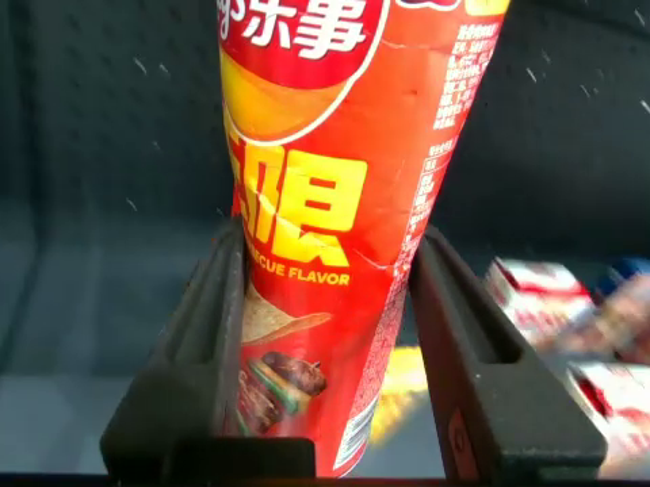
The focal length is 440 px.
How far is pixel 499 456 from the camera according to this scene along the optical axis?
0.224ft

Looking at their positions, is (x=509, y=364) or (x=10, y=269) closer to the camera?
(x=509, y=364)

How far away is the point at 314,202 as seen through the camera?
0.305 feet

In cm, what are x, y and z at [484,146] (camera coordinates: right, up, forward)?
(17.3, 10.6, 49.3)

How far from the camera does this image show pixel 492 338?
3.62 inches

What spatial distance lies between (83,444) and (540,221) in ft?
1.878

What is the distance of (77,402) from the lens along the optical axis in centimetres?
34.4

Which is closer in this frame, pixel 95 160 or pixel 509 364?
pixel 509 364

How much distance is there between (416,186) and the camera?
9.6cm

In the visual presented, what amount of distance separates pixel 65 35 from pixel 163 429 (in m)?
0.376

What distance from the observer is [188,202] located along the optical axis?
454mm

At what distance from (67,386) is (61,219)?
17.2 centimetres

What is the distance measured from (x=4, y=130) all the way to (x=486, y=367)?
0.435m

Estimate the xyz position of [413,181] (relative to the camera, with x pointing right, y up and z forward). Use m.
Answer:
(0.018, 0.013, 0.095)

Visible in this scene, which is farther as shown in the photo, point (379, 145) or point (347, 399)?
point (347, 399)

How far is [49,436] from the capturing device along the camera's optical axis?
0.320m

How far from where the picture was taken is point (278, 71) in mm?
80
